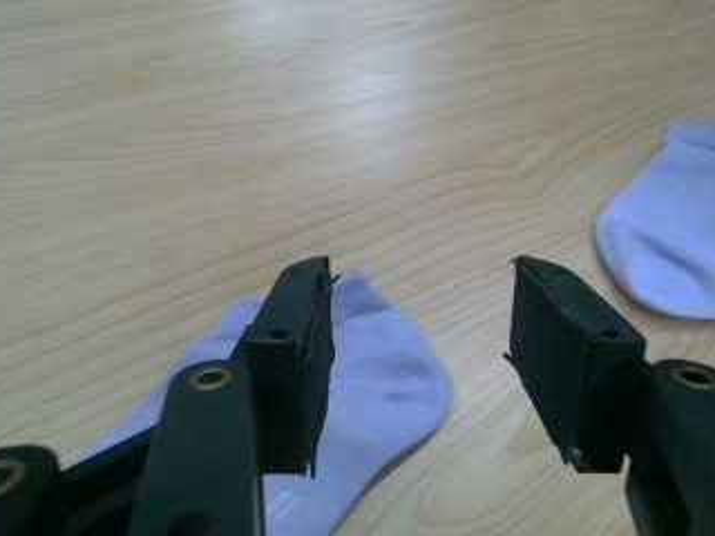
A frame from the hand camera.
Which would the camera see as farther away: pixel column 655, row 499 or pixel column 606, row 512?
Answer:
pixel column 606, row 512
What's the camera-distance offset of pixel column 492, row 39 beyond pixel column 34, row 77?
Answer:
6.4 cm
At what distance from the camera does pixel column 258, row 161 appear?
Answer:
26.2 cm
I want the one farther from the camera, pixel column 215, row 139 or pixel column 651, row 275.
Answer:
pixel column 215, row 139
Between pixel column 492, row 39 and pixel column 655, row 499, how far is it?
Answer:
35.8 cm
